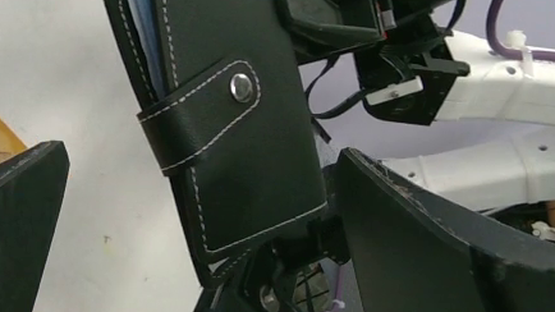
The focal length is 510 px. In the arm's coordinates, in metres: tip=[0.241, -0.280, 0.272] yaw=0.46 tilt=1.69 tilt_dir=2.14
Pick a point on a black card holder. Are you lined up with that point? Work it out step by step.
Black card holder: at (228, 132)
Going straight down, the gripper lands at: (185, 166)
Offset right in the picture ≈ 0.011 m
Offset up in the picture ≈ 0.016 m
Picture right, in the arm's axes = (cos(yaw), sin(yaw)) = (cos(0.46), sin(0.46)) = (0.896, 0.444)
Picture up, in the arm's axes = (-sin(yaw), cos(yaw)) = (-0.444, 0.896)
Move = offset right × picture right + offset up × picture up = 0.011 × (0.896, 0.444) + 0.016 × (-0.444, 0.896) = (0.003, 0.019) m
Target = tip + move = (0.241, -0.280) + (0.003, 0.019) = (0.244, -0.261) m
Length of the move = √(0.003² + 0.019²) = 0.019 m
Lined up (within 0.02 m)? 0.019 < 0.02, so yes
